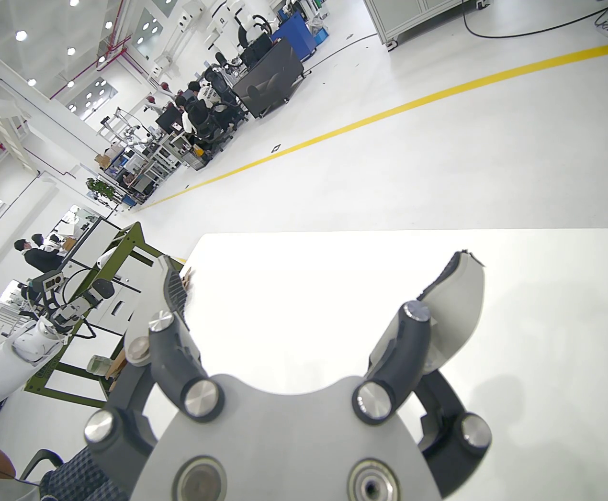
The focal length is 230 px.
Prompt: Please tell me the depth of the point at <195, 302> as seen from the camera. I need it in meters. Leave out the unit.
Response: 0.63

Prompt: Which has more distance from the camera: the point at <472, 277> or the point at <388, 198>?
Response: point at <388, 198>

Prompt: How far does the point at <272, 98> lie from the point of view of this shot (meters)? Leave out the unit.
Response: 2.34

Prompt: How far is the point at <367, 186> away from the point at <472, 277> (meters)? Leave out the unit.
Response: 1.25

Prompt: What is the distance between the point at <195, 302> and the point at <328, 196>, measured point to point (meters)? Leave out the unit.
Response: 0.98

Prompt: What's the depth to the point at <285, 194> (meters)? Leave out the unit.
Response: 1.59

